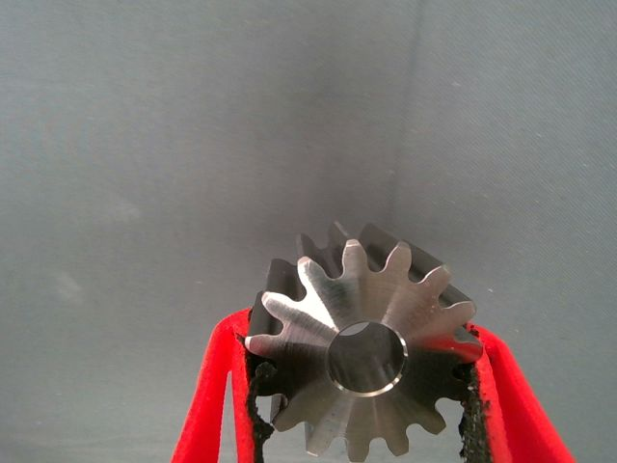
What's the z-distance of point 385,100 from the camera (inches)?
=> 6.3 in
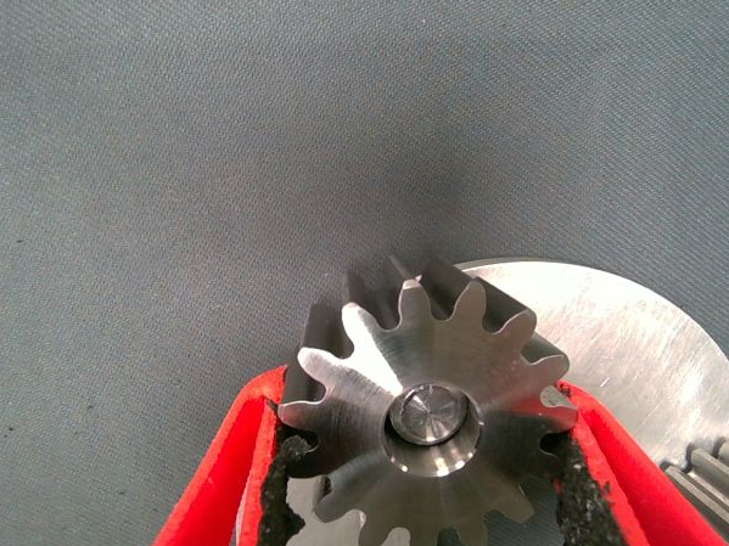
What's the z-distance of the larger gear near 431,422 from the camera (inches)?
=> 3.1 in
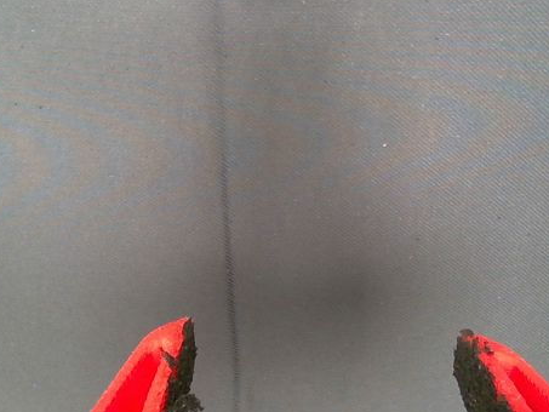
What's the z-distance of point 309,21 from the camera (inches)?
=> 6.5 in
